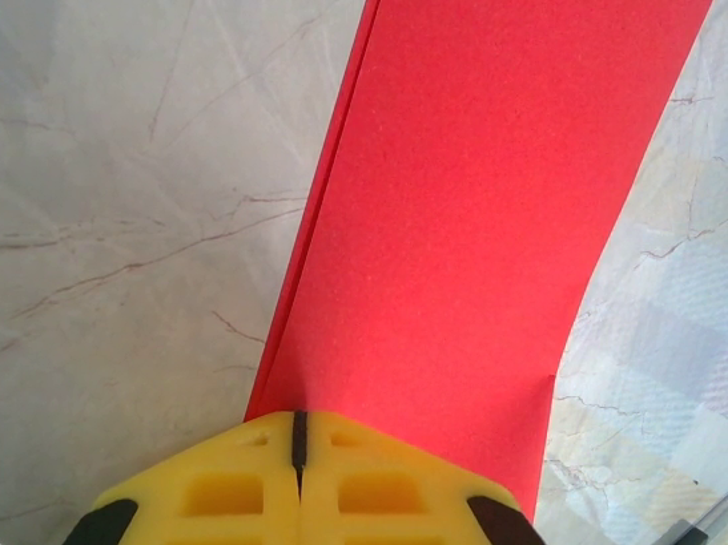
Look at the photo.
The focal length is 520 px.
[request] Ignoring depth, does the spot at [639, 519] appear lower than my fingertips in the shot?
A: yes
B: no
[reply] A
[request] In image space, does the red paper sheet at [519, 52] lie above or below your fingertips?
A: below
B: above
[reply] B
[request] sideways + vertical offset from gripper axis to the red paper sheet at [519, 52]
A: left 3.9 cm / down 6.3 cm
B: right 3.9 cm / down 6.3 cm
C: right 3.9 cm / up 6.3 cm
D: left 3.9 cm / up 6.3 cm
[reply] C
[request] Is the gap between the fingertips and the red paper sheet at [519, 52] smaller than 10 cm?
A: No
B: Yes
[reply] B
